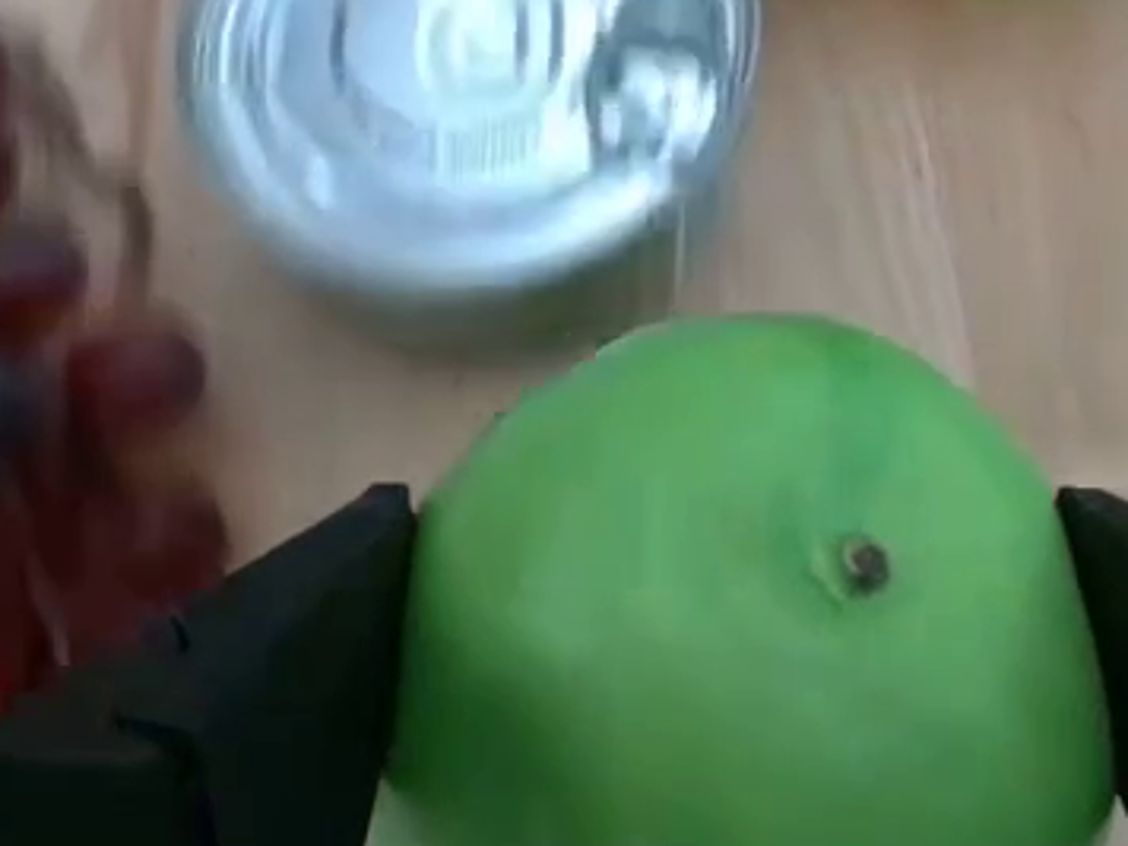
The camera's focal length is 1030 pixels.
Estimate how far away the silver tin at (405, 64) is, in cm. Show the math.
Physical size ≈ 7.6 cm
Edge pixels: (179, 64), (755, 64)
Size in pixels = 755 - 179 = 576 px
Distance from the camera = focal length * physical size / size in pixels = 1030 * 7.6 / 576 = 13.6 cm
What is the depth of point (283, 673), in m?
0.07
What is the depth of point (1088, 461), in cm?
15.0
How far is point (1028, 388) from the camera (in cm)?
15.3
